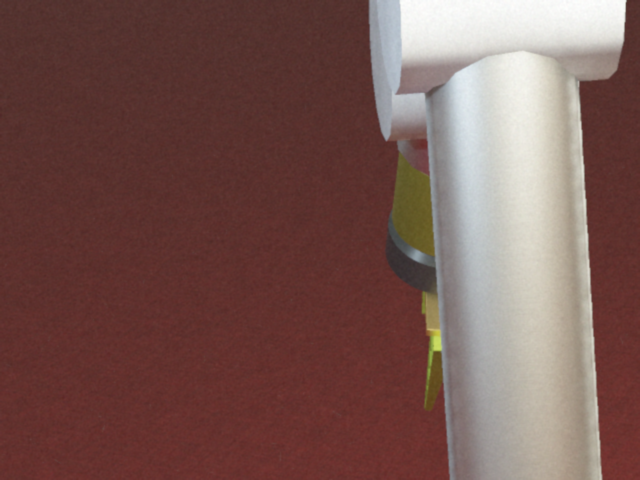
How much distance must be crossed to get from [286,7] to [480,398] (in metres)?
3.165

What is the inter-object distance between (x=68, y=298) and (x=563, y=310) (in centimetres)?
161.5

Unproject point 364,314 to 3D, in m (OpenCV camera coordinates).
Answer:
(0.051, 0.085, 2.456)

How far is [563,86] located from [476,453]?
0.584ft

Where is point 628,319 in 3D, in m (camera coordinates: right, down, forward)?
(0.345, 0.089, 2.395)

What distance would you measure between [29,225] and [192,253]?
0.901 feet

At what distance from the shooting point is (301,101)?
3.419m

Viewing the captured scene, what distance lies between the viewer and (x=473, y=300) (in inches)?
39.54

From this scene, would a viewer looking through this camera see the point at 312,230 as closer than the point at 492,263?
No

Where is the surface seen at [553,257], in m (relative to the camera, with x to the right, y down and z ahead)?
(0.109, 0.008, 1.000)

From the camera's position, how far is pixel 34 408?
223.5cm

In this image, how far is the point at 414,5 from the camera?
3.175 feet

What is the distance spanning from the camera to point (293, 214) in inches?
111.80

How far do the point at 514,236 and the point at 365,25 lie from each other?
296.7cm

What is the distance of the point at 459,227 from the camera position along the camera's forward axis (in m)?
1.005

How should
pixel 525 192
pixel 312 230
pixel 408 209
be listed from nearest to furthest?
1. pixel 525 192
2. pixel 408 209
3. pixel 312 230

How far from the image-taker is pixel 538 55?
988 millimetres

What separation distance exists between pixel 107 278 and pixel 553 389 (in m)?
1.665

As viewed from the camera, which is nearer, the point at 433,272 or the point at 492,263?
the point at 492,263

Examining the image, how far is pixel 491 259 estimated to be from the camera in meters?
0.998

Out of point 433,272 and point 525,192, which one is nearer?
point 525,192

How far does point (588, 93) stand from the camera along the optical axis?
3.371 m

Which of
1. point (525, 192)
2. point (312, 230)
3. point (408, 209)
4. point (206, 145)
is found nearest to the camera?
point (525, 192)
